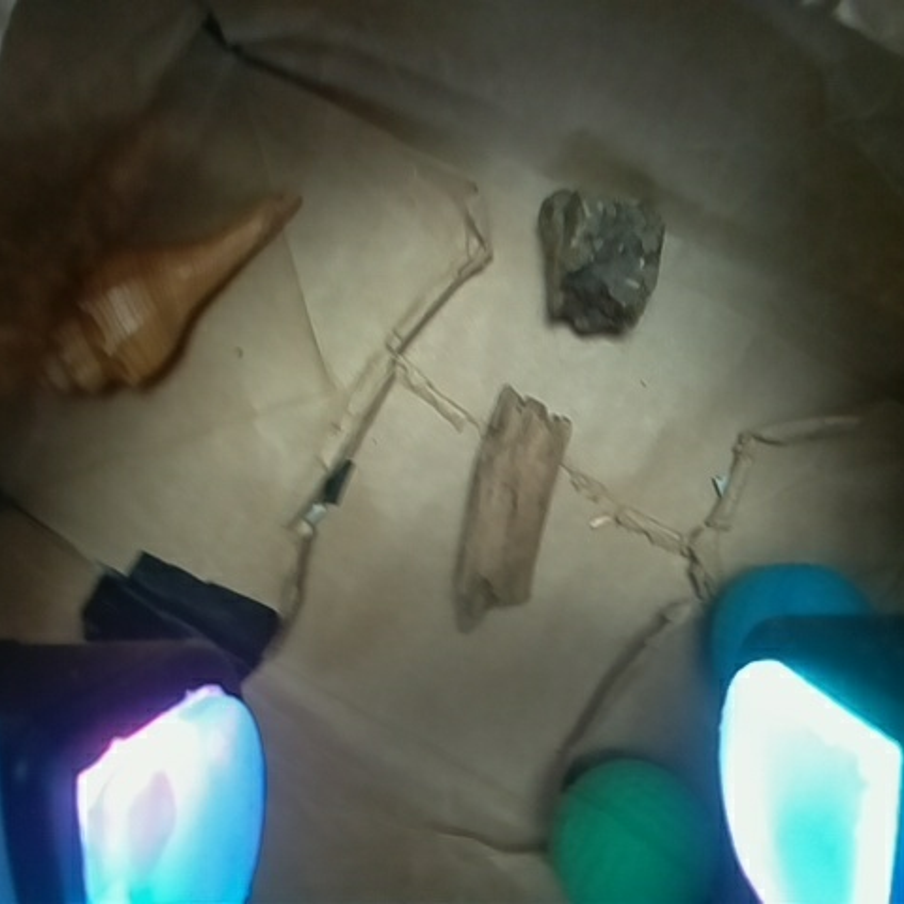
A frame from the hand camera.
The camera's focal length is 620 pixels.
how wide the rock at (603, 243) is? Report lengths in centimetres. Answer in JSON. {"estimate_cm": 2.9}
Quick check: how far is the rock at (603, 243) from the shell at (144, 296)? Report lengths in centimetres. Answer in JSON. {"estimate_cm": 12.2}
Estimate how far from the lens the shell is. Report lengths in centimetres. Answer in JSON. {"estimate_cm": 16.3}
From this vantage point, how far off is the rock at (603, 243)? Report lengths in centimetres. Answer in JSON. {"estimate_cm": 15.4}
